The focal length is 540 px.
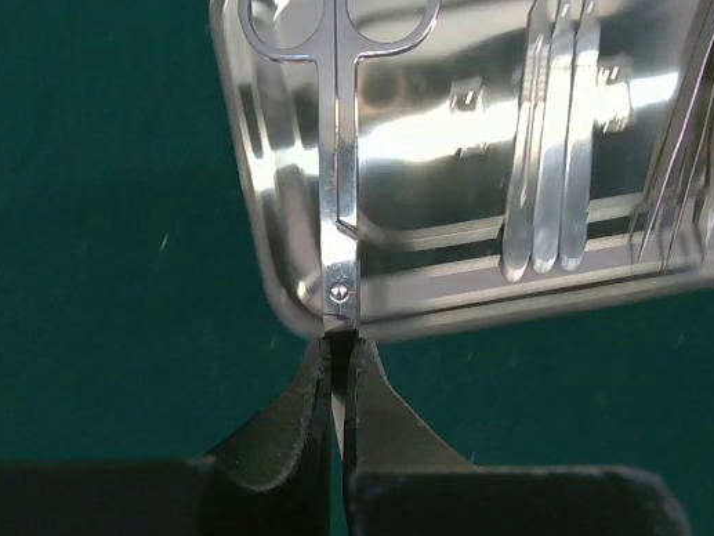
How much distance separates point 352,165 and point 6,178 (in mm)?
175

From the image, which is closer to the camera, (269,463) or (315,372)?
(269,463)

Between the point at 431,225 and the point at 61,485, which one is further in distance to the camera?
the point at 431,225

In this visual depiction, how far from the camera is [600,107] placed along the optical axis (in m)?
0.21

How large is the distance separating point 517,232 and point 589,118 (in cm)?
5.5

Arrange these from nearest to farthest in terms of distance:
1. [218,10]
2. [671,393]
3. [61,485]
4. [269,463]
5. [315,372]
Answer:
[61,485] → [269,463] → [315,372] → [218,10] → [671,393]

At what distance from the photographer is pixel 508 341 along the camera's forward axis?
0.23 m

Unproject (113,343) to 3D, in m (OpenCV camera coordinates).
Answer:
(-0.107, 0.033, 0.241)

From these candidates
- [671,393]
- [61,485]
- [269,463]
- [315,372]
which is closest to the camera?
[61,485]

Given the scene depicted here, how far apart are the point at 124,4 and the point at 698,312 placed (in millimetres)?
274

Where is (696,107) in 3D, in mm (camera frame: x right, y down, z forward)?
(141, -67, 214)

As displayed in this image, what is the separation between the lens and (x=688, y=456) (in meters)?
0.24

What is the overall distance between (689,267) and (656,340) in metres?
0.04

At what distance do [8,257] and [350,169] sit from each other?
180mm

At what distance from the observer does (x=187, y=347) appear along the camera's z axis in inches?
9.45

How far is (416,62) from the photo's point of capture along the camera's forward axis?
0.707 ft

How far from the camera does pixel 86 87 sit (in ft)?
0.73

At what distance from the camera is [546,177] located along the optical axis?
0.723ft

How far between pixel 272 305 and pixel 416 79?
112mm

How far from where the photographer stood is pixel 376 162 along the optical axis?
223 millimetres

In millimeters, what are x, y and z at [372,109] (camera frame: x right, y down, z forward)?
(6, -65, 219)

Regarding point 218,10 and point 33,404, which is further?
point 33,404

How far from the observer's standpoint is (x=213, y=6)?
0.21 m
